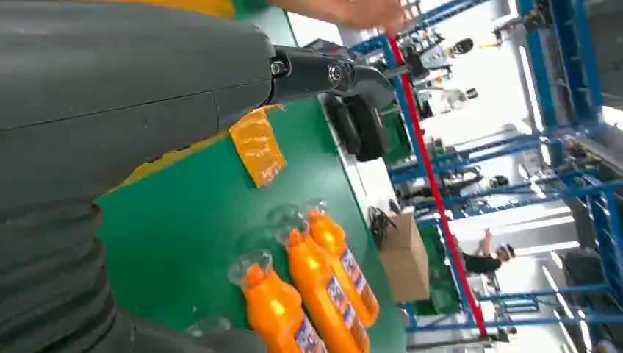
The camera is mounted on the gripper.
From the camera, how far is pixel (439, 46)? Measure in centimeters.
The camera is 374.6 centimeters from pixel (439, 46).

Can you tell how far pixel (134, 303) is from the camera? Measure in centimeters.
The camera is 28.1 centimeters from pixel (134, 303).

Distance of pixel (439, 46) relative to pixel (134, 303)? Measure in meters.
~4.190 meters

